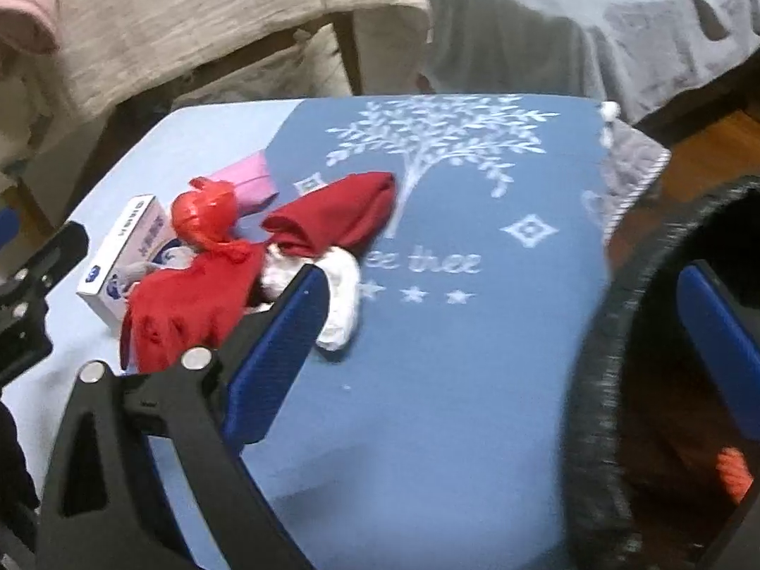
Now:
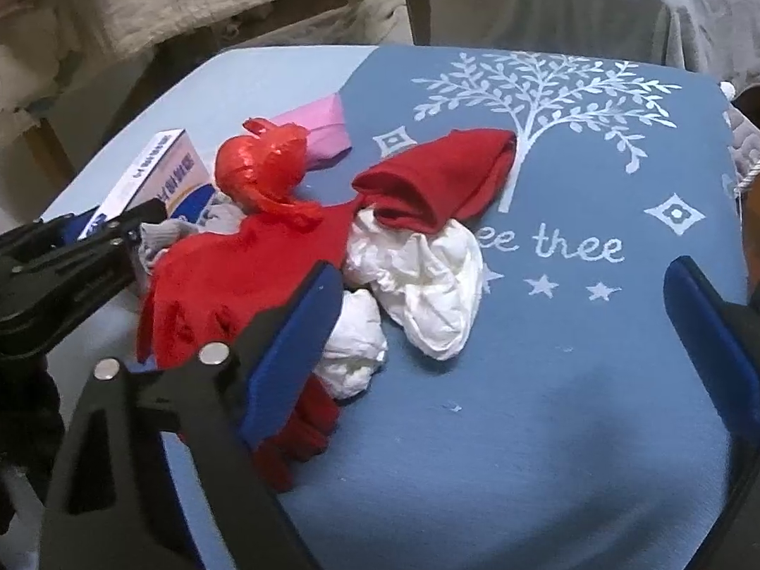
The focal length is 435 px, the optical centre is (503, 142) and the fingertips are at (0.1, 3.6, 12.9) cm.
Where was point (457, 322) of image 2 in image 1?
[338, 322]
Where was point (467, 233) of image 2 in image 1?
[347, 256]
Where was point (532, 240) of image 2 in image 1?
[408, 259]
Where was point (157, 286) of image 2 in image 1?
[133, 307]
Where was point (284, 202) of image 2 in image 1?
[223, 242]
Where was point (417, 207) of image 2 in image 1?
[304, 240]
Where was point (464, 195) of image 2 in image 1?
[342, 229]
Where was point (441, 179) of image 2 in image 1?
[319, 219]
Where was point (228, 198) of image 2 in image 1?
[183, 242]
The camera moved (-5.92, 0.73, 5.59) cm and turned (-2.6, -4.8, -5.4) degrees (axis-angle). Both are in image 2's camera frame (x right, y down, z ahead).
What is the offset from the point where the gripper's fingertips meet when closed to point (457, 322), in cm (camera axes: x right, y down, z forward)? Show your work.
Match in image 1: (338, 322)
Lens distortion: too large to triangulate
Estimated depth ≈ 15.6 cm
Right of the camera ≈ -1.8 cm
Down from the camera ≈ 6.9 cm
Offset = (right, down, depth) − fingertips = (-1.8, 6.9, 15.6) − (0.1, 3.6, 12.9) = (-1.9, 3.3, 2.7) cm
Between the fingers? no
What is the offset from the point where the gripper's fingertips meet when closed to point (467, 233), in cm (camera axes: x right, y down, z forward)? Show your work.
Match in image 1: (347, 256)
Lens distortion: too large to triangulate
Estimated depth ≈ 18.0 cm
Right of the camera = (x − centre x) × depth / focal length = (467 − 503) × 18.0 / 435 = -1.5 cm
Down from the camera = (y − centre y) × depth / focal length = (233 − 142) × 18.0 / 435 = 3.8 cm
Offset = (right, down, depth) − fingertips = (-1.5, 3.8, 18.0) − (0.1, 3.6, 12.9) = (-1.6, 0.2, 5.1) cm
Between the fingers? no
